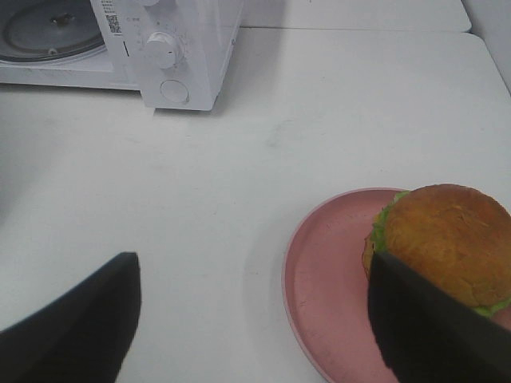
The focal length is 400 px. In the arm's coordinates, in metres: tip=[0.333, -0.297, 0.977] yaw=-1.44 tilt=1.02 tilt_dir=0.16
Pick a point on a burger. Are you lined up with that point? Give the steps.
Burger: at (446, 231)
Going straight down, the gripper lands: below the image
Gap right in the image ≈ 0.136 m
Gap up in the image ≈ 0.095 m
Image right, in the arm's axes = (cos(yaw), sin(yaw)) = (cos(-1.44), sin(-1.44)) = (0.130, -0.991)
Image up, in the arm's axes = (-sin(yaw), cos(yaw)) = (0.991, 0.130)
Move = gap right × image right + gap up × image up = 0.136 × (0.130, -0.991) + 0.095 × (0.991, 0.130) = (0.112, -0.122) m
New position = tip + move = (0.333, -0.297) + (0.112, -0.122) = (0.445, -0.419) m
Distance to move = √(0.112² + (-0.122)²) = 0.166 m
Lined up (within 0.02 m)? 0.166 ≥ 0.02, so no
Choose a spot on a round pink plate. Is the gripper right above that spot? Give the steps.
Round pink plate: at (327, 271)
Going straight down, the gripper lands: below the image
Gap right in the image ≈ 0.065 m
Gap up in the image ≈ 0.111 m
Image right, in the arm's axes = (cos(yaw), sin(yaw)) = (cos(-1.44), sin(-1.44)) = (0.130, -0.991)
Image up, in the arm's axes = (-sin(yaw), cos(yaw)) = (0.991, 0.130)
Move = gap right × image right + gap up × image up = 0.065 × (0.130, -0.991) + 0.111 × (0.991, 0.130) = (0.118, -0.050) m
New position = tip + move = (0.333, -0.297) + (0.118, -0.050) = (0.451, -0.347) m
Distance to move = √(0.118² + (-0.050)²) = 0.128 m
Lined up (within 0.02 m)? 0.128 ≥ 0.02, so no
